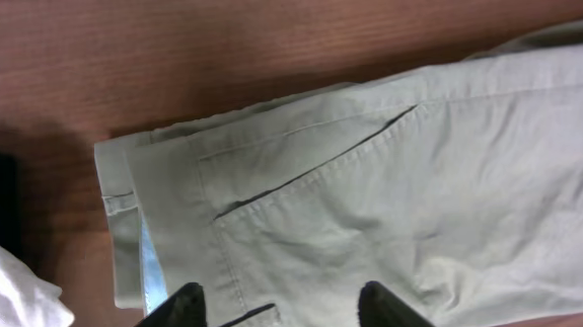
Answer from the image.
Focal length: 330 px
Looking at this frame, how far are the fingertips from the white garment seen at 13,317?
Options: 0.159 m | 0.047 m | 0.070 m | 0.106 m
0.106 m
